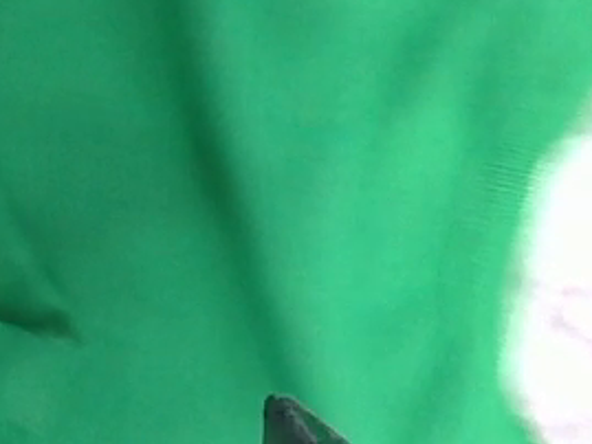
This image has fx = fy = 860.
(1) Guess how far the surface at <439, 324> is from the lens. A rough figure will do.
Solution: roughly 293mm
(2) Out of the surface at <588, 194> and the surface at <410, 148>, which one is the farther away?
Solution: the surface at <588, 194>
(3) Distance of the surface at <439, 324> relative to the surface at <518, 89>? A rough figure will do.
Solution: roughly 77mm
(4) What is the distance between the camera and the surface at <518, 89>? A rough figure will do.
Solution: roughly 286mm
(5) Let me know the depth of the surface at <346, 374>. A rough figure will do.
Solution: roughly 276mm
(6) From this vantage point, how far off is the surface at <430, 49>? A rough figure will do.
Solution: roughly 262mm
